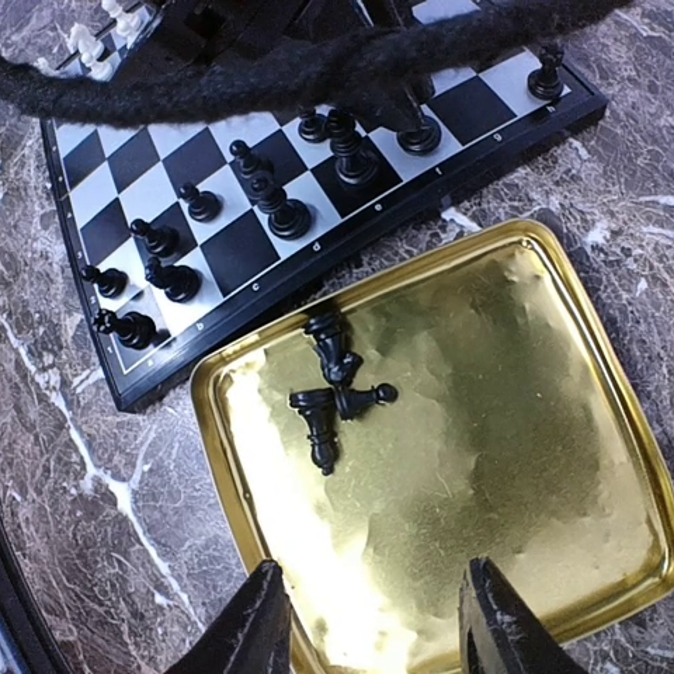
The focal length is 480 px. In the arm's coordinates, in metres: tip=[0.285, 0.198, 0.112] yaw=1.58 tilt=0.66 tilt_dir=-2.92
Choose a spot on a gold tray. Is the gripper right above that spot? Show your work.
Gold tray: pixel (516, 455)
Spot straight below the gripper: (414, 511)
Offset right in the image ~ 0.042 m
Offset up in the image ~ 0.023 m
Image right, in the arm's axes = (cos(yaw), sin(yaw)) = (cos(1.58), sin(1.58)) = (-0.009, 1.000)
Image up, in the arm's axes = (-sin(yaw), cos(yaw)) = (-1.000, -0.009)
Move = offset right * image right + offset up * image up = 0.042 * (-0.009, 1.000) + 0.023 * (-1.000, -0.009) = (-0.023, 0.042) m
New position = tip + move = (0.285, 0.198) + (-0.023, 0.042) = (0.262, 0.240) m
Distance to move = sqrt((-0.023)**2 + 0.042**2) = 0.048 m
Lined up (within 0.02 m)? 0.048 >= 0.02, so no
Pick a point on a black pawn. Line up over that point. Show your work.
Black pawn: pixel (176, 280)
Spot straight below the gripper: (414, 511)
Offset right in the image ~ -0.102 m
Offset up in the image ~ 0.098 m
Image right, in the arm's axes = (cos(yaw), sin(yaw)) = (cos(1.58), sin(1.58)) = (-0.009, 1.000)
Image up, in the arm's axes = (-sin(yaw), cos(yaw)) = (-1.000, -0.009)
Move = offset right * image right + offset up * image up = -0.102 * (-0.009, 1.000) + 0.098 * (-1.000, -0.009) = (-0.097, -0.103) m
New position = tip + move = (0.285, 0.198) + (-0.097, -0.103) = (0.188, 0.095) m
Distance to move = sqrt((-0.097)**2 + (-0.103)**2) = 0.141 m
Lined up before moving (within 0.02 m)? 0.141 >= 0.02, so no
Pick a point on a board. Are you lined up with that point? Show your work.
Board: pixel (115, 176)
Spot straight below the gripper: (414, 511)
Offset right in the image ~ -0.162 m
Offset up in the image ~ 0.171 m
Image right, in the arm's axes = (cos(yaw), sin(yaw)) = (cos(1.58), sin(1.58)) = (-0.009, 1.000)
Image up, in the arm's axes = (-sin(yaw), cos(yaw)) = (-1.000, -0.009)
Move = offset right * image right + offset up * image up = -0.162 * (-0.009, 1.000) + 0.171 * (-1.000, -0.009) = (-0.170, -0.164) m
New position = tip + move = (0.285, 0.198) + (-0.170, -0.164) = (0.115, 0.034) m
Distance to move = sqrt((-0.170)**2 + (-0.164)**2) = 0.236 m
Lined up (within 0.02 m)? 0.236 >= 0.02, so no
